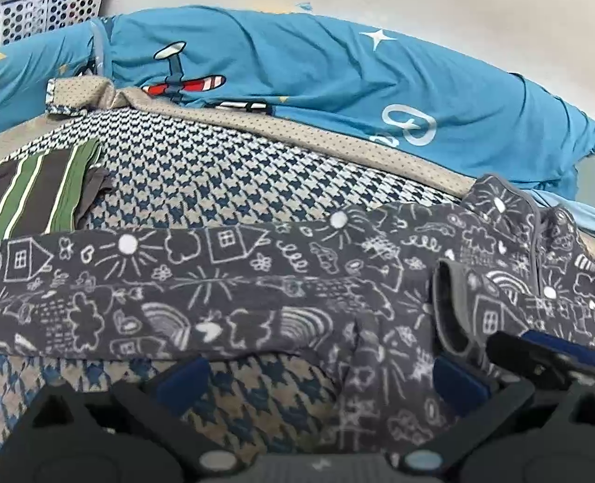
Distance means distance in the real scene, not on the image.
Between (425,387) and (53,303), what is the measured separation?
9.77 inches

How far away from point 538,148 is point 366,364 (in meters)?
0.38

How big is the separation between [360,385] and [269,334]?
59 mm

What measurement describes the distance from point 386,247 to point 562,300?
7.21 inches

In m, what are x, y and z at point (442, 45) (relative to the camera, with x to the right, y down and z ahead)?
(0.209, -0.303, 0.432)

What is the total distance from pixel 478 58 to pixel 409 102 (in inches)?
6.08

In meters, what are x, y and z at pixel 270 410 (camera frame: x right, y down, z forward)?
(-0.017, 0.097, 0.184)

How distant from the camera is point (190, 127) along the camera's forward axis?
463 millimetres

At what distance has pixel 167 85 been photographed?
518 mm

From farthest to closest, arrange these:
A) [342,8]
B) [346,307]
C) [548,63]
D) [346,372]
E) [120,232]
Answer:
[342,8]
[548,63]
[120,232]
[346,307]
[346,372]

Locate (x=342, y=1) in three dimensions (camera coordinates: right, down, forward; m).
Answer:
(0.063, -0.387, 0.455)

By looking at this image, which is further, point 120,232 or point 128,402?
point 120,232

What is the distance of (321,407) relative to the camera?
0.619ft

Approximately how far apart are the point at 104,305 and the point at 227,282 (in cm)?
8.4

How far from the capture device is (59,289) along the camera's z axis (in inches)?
7.82

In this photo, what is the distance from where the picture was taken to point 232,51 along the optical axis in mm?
470

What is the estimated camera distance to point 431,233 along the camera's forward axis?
0.923ft

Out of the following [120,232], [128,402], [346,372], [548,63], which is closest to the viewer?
[128,402]

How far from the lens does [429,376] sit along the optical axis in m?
0.20

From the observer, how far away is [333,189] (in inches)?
14.60

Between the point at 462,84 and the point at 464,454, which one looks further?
the point at 462,84

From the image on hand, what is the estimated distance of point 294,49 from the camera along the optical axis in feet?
1.44
